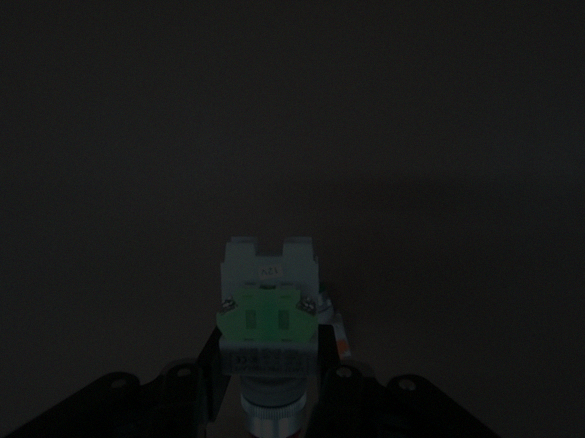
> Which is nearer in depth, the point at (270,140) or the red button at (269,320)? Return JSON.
{"answer": "red button at (269,320)"}
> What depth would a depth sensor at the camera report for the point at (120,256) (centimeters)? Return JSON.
{"answer_cm": 31.5}
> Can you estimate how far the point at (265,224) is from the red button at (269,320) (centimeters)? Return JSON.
{"answer_cm": 17.7}
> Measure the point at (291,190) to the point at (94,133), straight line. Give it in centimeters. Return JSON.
{"answer_cm": 17.6}
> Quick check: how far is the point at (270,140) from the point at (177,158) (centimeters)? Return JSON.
{"answer_cm": 8.0}
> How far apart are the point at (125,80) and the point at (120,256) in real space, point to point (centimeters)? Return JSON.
{"answer_cm": 15.2}
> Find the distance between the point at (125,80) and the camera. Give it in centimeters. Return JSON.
{"answer_cm": 29.4}
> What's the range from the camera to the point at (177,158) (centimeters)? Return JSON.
{"answer_cm": 30.0}
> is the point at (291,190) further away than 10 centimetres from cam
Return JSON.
{"answer": true}
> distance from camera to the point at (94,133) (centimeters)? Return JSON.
{"answer_cm": 30.1}
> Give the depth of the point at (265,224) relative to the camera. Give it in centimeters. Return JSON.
{"answer_cm": 30.4}
